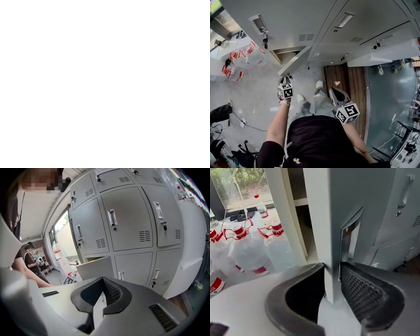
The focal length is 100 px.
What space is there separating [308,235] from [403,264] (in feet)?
2.386

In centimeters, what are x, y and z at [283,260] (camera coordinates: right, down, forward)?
(-20.2, 5.7, 67.7)

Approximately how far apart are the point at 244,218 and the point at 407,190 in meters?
1.178

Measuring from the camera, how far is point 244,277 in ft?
2.560

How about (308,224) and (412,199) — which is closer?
(412,199)

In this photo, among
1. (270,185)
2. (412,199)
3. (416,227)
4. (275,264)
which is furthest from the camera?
(275,264)

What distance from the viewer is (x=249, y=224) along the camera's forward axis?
622 millimetres

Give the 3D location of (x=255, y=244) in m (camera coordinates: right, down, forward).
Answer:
(-0.375, -0.028, 0.633)

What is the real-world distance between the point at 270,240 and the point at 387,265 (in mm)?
704

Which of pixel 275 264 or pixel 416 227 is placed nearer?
pixel 416 227

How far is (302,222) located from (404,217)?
1.362 ft

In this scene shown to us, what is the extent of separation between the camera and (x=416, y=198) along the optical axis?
0.698 feet

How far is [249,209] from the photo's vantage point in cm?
92.9

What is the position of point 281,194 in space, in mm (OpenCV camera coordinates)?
(-71, -109, 180)

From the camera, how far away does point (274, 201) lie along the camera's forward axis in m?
0.190

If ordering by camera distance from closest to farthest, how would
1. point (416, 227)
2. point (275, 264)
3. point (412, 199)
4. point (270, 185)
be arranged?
point (270, 185)
point (412, 199)
point (416, 227)
point (275, 264)

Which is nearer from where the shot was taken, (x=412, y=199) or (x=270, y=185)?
(x=270, y=185)

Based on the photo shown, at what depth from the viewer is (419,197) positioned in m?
0.210

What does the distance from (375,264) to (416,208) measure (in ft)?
1.111

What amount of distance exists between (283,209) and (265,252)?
0.524 m

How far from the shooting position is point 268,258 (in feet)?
2.268

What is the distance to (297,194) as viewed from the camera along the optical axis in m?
0.264

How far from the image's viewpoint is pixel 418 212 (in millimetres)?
269
